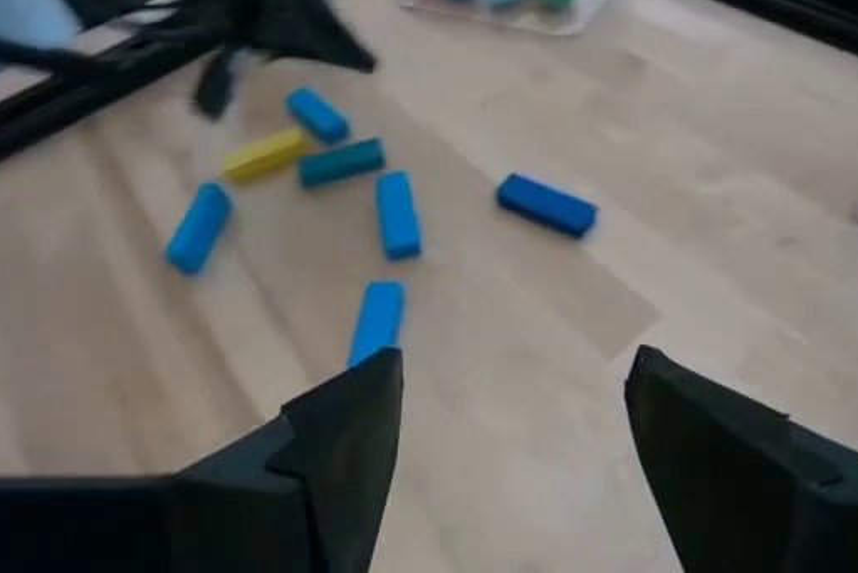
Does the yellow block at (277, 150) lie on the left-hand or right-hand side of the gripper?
left
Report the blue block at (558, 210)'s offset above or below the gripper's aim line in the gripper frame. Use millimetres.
down 37
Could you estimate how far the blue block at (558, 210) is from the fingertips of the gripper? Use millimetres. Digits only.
288
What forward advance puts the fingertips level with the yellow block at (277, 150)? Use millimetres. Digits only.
384
